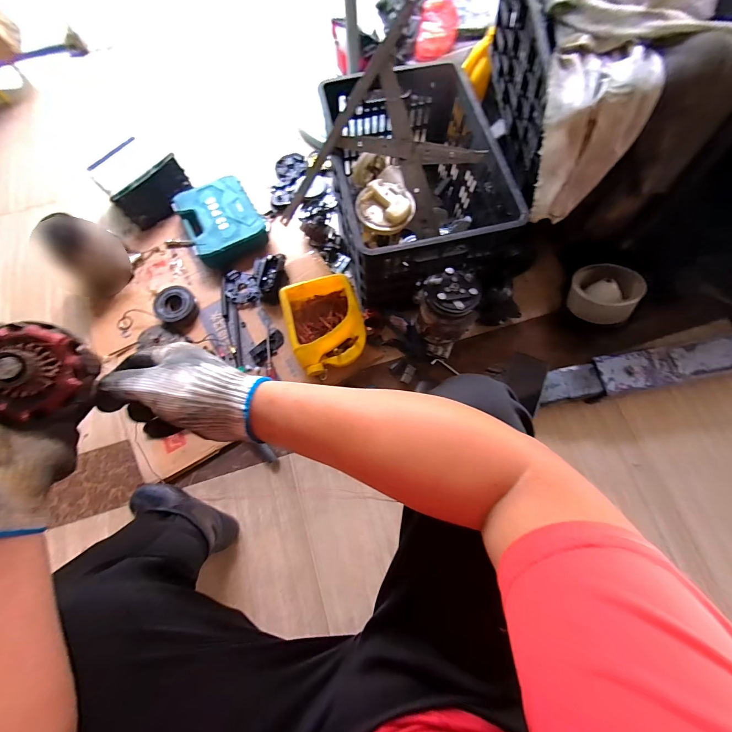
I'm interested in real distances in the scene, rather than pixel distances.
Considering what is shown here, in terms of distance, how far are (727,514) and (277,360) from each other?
3.677 feet

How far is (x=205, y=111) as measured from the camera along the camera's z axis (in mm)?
1452

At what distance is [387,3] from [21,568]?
1.611 m

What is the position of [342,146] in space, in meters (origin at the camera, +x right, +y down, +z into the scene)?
(-0.051, -0.477, 0.727)

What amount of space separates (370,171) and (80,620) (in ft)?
3.514

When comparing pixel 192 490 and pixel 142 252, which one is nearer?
pixel 192 490

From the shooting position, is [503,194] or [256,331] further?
[256,331]

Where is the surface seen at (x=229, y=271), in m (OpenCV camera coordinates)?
(-0.381, -0.264, 0.935)

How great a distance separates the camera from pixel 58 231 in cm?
84.6

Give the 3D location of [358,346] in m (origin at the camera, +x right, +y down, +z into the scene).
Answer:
(-0.018, -0.047, 0.809)

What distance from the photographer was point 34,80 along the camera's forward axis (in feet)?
4.657

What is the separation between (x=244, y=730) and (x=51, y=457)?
316mm

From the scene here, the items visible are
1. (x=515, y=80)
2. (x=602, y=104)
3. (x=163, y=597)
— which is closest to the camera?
(x=163, y=597)

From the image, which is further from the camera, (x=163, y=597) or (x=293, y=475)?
(x=293, y=475)

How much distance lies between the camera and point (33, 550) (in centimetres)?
23.3

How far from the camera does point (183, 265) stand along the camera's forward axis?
3.197 ft

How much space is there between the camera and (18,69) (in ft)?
4.519

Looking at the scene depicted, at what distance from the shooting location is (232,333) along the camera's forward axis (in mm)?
892

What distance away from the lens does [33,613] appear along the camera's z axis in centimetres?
22.9

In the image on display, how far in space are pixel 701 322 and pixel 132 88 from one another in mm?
2384

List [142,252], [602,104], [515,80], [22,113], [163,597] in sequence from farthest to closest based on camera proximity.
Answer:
[22,113]
[142,252]
[515,80]
[602,104]
[163,597]

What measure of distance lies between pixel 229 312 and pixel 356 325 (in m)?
0.364

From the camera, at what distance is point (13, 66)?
1.370 meters
